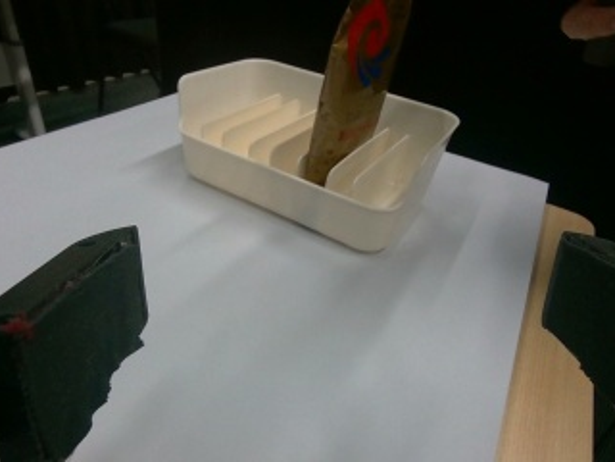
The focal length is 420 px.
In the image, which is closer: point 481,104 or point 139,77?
point 481,104

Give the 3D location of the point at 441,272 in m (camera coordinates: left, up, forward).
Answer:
(-0.109, -0.034, 0.342)

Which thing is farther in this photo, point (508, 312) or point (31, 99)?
point (31, 99)

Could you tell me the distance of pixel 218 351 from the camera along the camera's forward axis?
255 mm

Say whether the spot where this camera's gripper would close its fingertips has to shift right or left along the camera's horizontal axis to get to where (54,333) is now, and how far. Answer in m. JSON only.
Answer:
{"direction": "left", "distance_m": 0.047}

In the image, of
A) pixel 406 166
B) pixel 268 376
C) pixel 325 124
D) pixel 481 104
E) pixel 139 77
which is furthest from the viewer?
pixel 139 77

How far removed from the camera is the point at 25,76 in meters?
1.549

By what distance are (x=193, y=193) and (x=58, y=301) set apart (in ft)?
1.112

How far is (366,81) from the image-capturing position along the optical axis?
323 mm

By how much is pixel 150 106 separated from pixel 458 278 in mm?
443

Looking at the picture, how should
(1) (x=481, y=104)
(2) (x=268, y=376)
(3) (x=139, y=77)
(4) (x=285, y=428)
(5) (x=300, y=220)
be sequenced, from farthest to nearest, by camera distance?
1. (3) (x=139, y=77)
2. (1) (x=481, y=104)
3. (5) (x=300, y=220)
4. (2) (x=268, y=376)
5. (4) (x=285, y=428)

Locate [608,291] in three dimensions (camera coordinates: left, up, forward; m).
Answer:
(-0.049, -0.010, 0.067)

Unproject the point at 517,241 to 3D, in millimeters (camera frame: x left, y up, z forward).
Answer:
(-198, -10, 393)

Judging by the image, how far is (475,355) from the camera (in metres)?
0.276

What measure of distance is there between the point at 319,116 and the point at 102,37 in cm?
245.0

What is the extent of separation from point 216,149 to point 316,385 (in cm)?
21.8

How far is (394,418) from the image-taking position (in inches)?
9.14

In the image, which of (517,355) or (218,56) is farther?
(218,56)

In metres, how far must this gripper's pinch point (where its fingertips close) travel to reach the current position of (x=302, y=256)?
0.224

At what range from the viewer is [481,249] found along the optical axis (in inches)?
14.74

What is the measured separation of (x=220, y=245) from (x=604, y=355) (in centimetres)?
29.3

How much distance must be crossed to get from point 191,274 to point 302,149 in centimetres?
14.8

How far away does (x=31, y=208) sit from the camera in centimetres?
34.6

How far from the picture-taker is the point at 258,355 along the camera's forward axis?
25.6cm

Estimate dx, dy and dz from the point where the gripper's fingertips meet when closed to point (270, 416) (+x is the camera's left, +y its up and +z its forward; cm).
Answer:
(2.9, -9.3, 11.1)

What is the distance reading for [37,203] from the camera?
1.158ft

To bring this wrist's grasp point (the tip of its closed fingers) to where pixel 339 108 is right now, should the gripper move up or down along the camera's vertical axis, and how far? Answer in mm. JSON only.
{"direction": "up", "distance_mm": 102}
